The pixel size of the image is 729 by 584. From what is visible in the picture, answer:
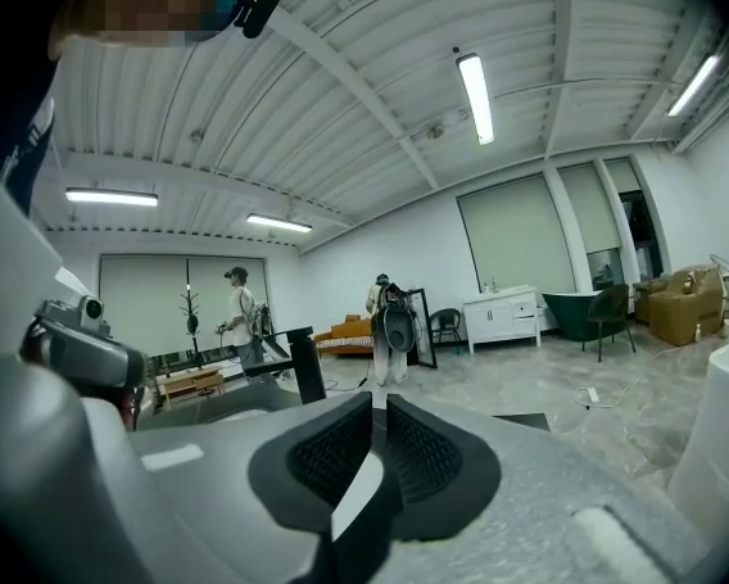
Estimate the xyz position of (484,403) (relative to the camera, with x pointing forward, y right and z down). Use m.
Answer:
(1.224, 0.937, 0.881)

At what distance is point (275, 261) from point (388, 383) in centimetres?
384.1

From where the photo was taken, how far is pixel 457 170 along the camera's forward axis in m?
2.607

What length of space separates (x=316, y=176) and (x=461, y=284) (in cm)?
271.7

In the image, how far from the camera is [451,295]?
9.888 ft

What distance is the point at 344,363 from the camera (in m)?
3.366

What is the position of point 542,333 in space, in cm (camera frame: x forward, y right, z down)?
(215.1, 260.0, 58.3)

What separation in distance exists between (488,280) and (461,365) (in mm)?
1469

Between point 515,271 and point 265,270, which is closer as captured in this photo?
point 515,271

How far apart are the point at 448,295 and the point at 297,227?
278.0cm

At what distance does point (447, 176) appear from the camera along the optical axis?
271.5 centimetres

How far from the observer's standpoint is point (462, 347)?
2734 millimetres

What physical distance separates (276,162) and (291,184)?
1.618ft

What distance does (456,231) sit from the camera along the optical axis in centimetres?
294.2

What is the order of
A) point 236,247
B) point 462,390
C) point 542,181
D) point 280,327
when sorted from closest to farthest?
1. point 462,390
2. point 542,181
3. point 236,247
4. point 280,327

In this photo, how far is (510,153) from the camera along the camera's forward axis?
2.103 m

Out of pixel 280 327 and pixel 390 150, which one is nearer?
pixel 390 150

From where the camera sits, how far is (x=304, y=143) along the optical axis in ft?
6.016

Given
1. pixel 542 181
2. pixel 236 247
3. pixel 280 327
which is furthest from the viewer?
pixel 280 327

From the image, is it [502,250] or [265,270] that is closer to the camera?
[502,250]

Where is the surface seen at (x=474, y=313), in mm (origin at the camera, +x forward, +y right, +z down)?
(2361, 1475, 286)

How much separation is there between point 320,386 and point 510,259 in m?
3.231

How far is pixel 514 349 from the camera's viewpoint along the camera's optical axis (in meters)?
2.049
